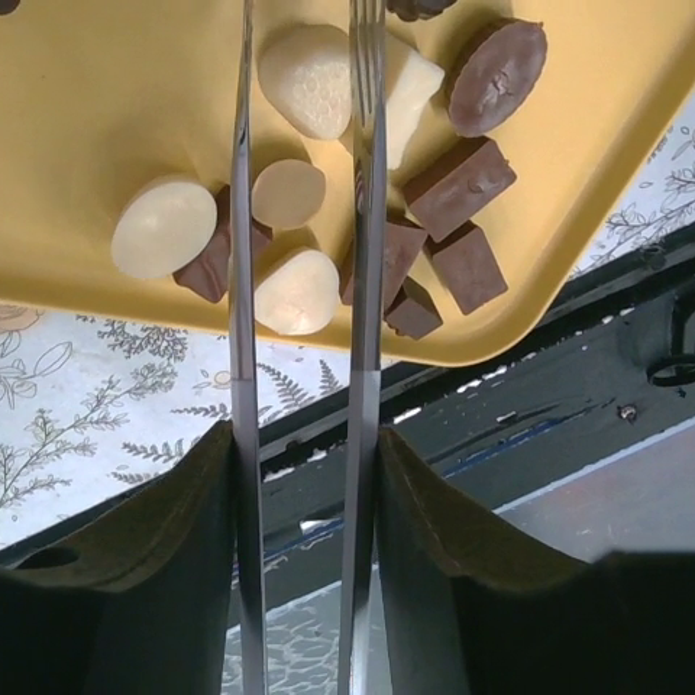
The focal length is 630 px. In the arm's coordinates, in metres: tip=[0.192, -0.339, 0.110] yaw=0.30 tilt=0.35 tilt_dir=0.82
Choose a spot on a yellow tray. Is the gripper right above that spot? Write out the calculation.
Yellow tray: at (2, 122)
Spot straight below the gripper: (309, 432)
Error right in the image ~ -0.062 m
Error up in the image ~ 0.046 m
Image right, in the arm's axes = (cos(yaw), sin(yaw)) = (cos(0.30), sin(0.30)) = (0.955, 0.296)
Image up, in the arm's axes = (-sin(yaw), cos(yaw)) = (-0.296, 0.955)
Move = error right * image right + error up * image up = -0.062 * (0.955, 0.296) + 0.046 * (-0.296, 0.955) = (-0.073, 0.026) m
Target = tip + move = (0.192, -0.339) + (-0.073, 0.026) = (0.119, -0.313) m
Length of the move = sqrt((-0.073)**2 + 0.026**2) = 0.077 m
Lined up (within 0.02 m)? 0.077 >= 0.02, so no
